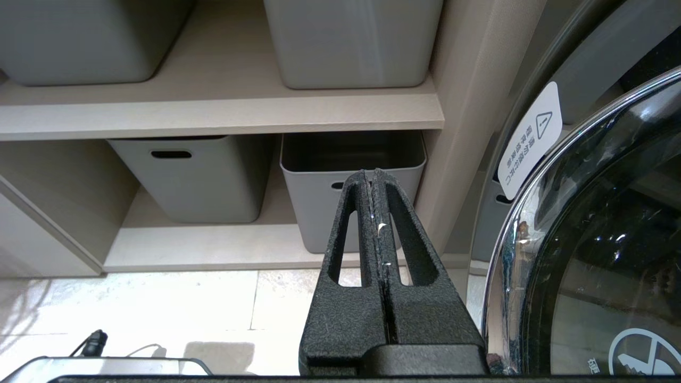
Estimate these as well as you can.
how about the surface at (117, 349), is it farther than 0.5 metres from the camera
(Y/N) Y
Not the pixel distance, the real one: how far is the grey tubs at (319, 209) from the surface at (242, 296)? 0.301 metres or so.
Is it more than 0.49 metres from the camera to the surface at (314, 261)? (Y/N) Y
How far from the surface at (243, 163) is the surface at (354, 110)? I'd say 0.307 metres.
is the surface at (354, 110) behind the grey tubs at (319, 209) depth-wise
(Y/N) N
